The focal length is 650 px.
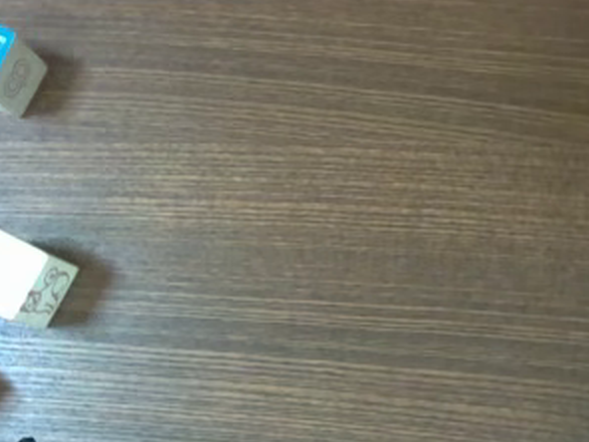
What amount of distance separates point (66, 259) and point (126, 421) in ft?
0.257

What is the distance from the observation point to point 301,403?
0.894 feet

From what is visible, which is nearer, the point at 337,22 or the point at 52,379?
the point at 52,379

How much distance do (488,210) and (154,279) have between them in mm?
154

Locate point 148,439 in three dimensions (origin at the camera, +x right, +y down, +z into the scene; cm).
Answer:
(-6.1, 9.2, 27.7)

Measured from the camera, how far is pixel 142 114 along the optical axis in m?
0.320

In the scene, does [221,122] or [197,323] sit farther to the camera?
[221,122]

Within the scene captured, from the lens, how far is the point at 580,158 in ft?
0.942

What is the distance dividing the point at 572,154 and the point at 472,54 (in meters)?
0.068

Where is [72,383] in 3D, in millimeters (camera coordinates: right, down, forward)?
(-95, 71, 287)

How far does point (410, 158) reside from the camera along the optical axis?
29.7 cm

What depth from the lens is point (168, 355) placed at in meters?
0.285

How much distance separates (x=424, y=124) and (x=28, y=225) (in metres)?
0.190

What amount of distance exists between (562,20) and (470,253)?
127mm

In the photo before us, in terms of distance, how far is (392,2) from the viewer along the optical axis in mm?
321

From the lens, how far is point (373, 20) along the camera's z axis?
0.319 m

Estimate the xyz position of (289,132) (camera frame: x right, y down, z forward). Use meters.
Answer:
(-0.001, -0.042, 0.308)

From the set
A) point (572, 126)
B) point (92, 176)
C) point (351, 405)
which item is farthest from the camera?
point (92, 176)

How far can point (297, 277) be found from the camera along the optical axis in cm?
28.8

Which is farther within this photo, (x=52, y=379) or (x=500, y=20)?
(x=500, y=20)

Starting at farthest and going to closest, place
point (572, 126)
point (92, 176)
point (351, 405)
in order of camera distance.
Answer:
point (92, 176) > point (572, 126) > point (351, 405)

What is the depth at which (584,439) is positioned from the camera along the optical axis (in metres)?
0.254
